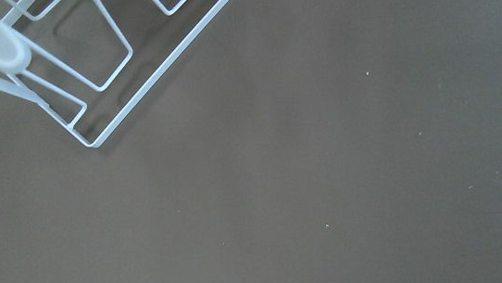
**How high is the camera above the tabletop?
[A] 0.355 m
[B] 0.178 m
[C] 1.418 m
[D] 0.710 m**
A

